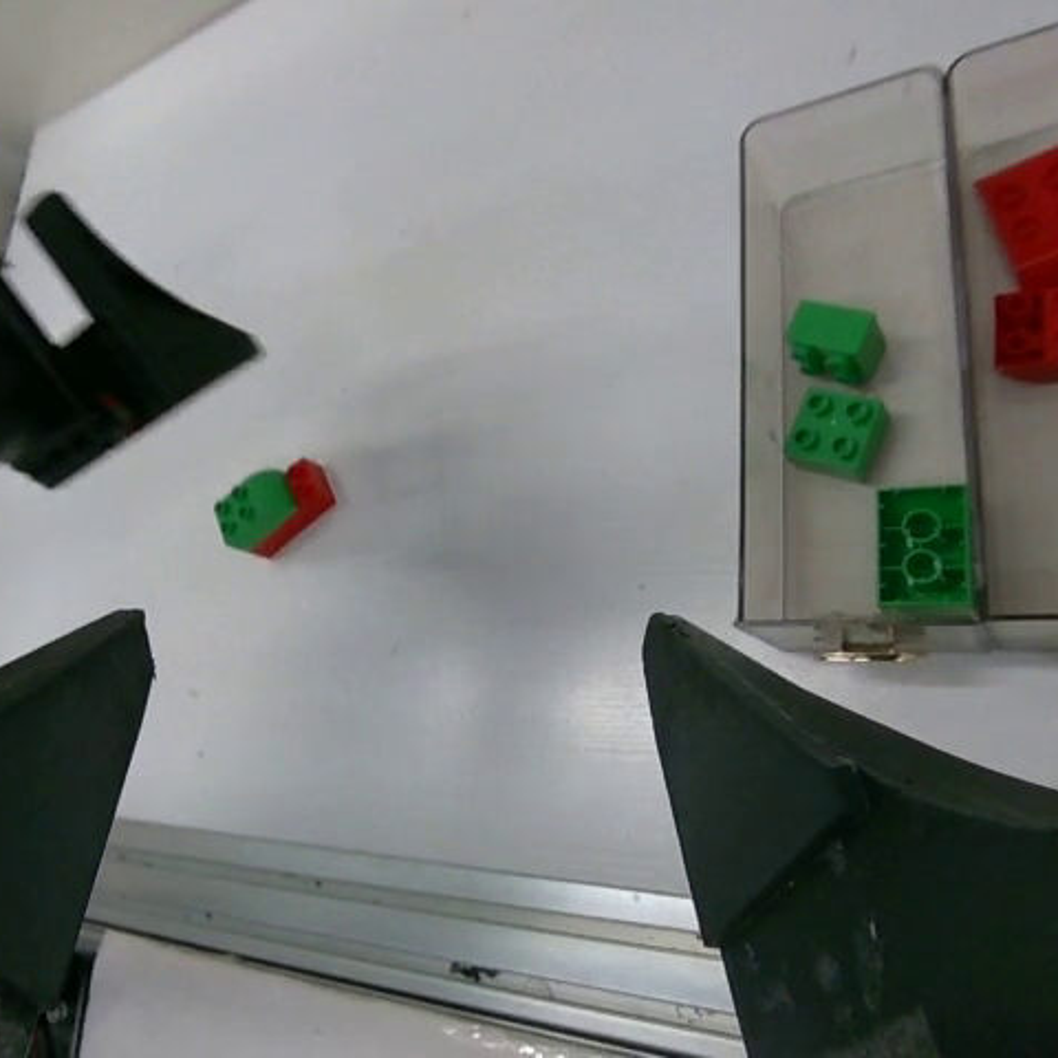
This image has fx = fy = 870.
Measure longest side of the green lego at (924, 523).
Options: 30 mm | 49 mm | 19 mm
49 mm

How wide is the green brick at (840, 428), for grasping purposes?
Options: 5 mm | 18 mm | 35 mm | 10 mm
35 mm

